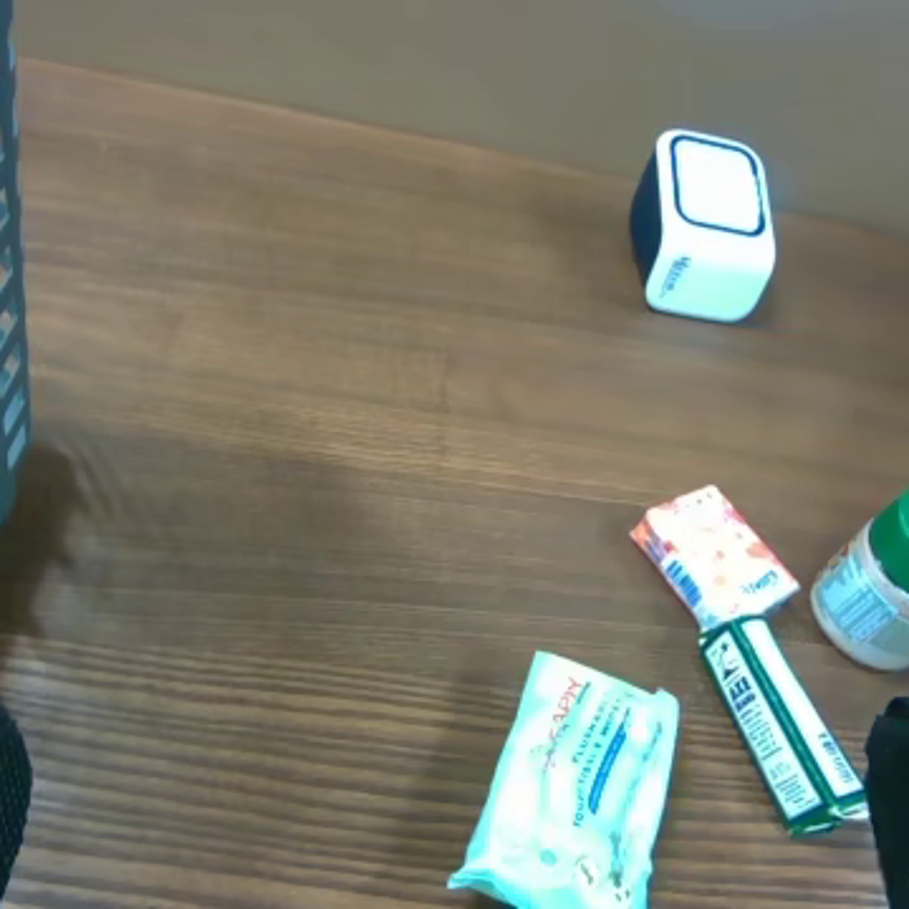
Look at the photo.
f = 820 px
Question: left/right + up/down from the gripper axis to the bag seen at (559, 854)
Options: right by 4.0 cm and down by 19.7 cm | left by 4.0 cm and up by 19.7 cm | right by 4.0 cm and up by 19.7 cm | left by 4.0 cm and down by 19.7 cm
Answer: right by 4.0 cm and down by 19.7 cm

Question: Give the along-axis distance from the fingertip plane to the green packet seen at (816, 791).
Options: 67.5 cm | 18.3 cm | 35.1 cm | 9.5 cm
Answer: 18.3 cm

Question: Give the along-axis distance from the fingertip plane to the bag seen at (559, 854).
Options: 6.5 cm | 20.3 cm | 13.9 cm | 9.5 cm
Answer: 13.9 cm

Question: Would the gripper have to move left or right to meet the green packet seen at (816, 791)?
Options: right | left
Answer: right

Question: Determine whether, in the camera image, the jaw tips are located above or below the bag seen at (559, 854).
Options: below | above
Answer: above

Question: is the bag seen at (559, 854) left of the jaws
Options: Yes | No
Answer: No

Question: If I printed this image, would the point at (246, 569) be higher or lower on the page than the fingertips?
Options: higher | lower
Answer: higher

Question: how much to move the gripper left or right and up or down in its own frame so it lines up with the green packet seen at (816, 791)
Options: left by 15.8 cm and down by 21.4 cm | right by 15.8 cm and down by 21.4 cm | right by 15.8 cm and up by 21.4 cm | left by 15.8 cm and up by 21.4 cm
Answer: right by 15.8 cm and down by 21.4 cm

